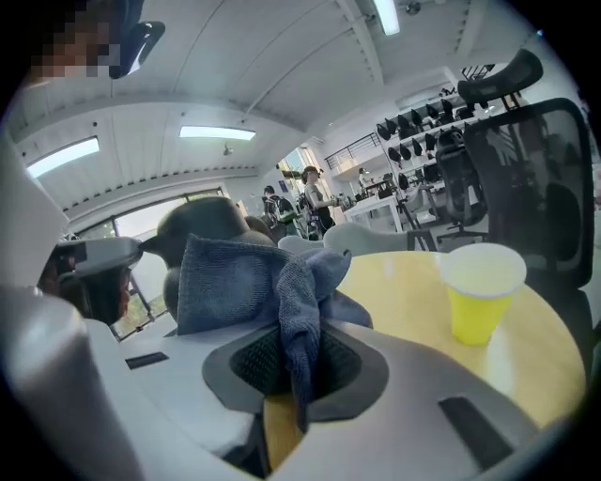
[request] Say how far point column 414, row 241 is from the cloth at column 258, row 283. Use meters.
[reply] 0.79
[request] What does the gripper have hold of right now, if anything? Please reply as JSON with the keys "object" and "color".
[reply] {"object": "cloth", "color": "dark blue"}
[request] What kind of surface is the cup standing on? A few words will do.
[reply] A round, light wood-coloured table
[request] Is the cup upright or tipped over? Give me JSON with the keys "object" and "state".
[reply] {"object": "cup", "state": "upright"}
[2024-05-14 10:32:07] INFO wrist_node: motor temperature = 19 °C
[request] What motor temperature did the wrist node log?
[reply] 19 °C
